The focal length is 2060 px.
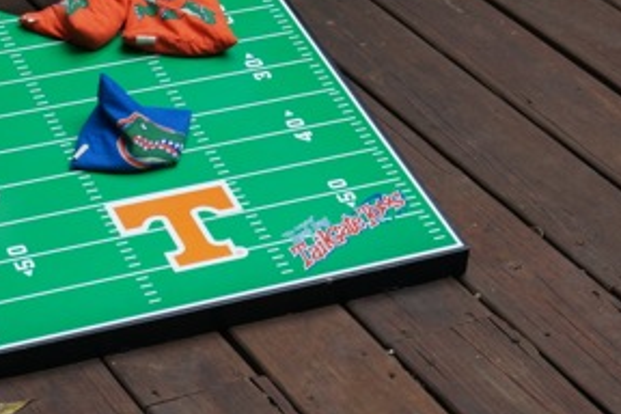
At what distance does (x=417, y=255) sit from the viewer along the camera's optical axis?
250 centimetres

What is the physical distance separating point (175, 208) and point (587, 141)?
673 mm

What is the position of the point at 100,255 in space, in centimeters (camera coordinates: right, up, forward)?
(-25, -6, 241)

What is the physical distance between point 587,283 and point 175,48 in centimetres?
61

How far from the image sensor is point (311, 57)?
276 centimetres

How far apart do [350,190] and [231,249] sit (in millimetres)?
195

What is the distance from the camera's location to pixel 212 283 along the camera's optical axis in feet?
7.90

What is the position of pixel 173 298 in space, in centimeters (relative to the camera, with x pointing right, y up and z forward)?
(-16, -11, 238)

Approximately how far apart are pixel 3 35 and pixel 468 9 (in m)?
0.82

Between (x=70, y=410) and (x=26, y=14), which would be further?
(x=26, y=14)

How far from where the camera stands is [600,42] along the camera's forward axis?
3.13 m

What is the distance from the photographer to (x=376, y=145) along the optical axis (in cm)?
264

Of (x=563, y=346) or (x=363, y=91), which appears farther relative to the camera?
(x=363, y=91)

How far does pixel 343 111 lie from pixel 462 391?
48 cm

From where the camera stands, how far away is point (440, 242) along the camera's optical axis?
2.53 m

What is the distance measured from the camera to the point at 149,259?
2416mm

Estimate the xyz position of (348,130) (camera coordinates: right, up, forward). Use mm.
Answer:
(49, 99, 2656)

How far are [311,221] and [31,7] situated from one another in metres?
0.72

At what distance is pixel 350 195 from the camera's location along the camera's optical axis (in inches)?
101

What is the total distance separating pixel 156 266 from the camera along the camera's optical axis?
241 centimetres
